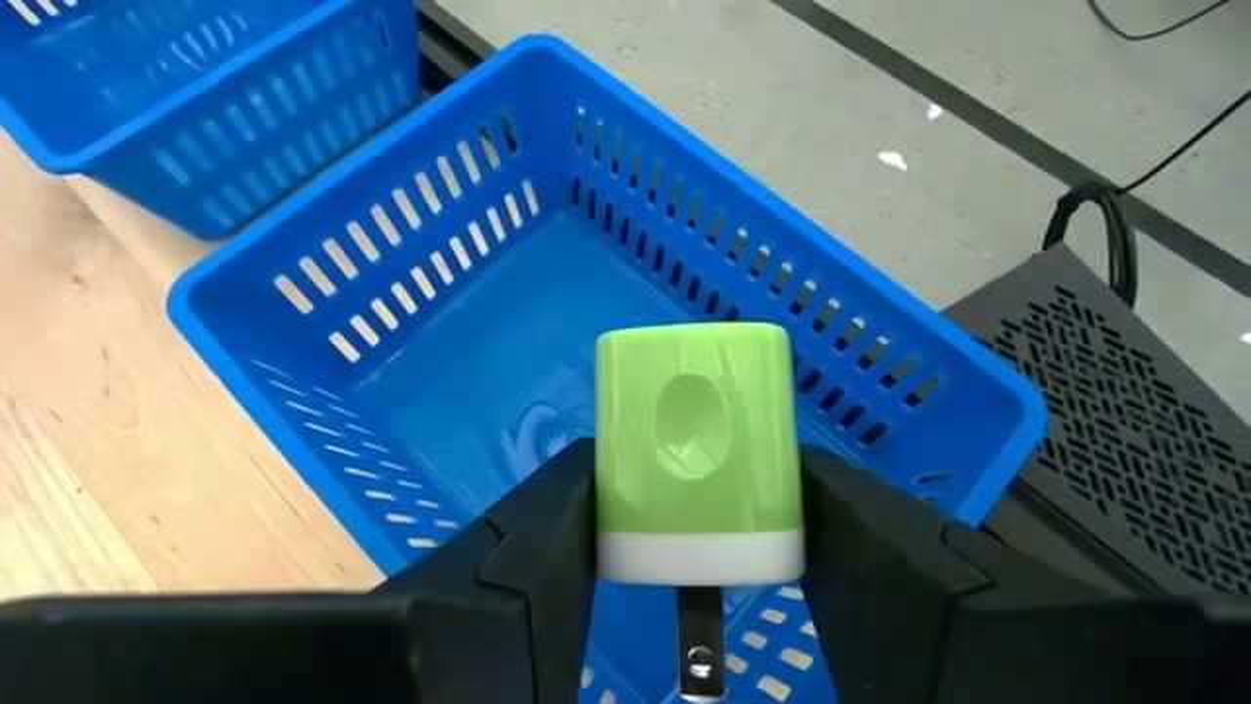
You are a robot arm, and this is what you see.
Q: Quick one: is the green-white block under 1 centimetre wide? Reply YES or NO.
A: NO
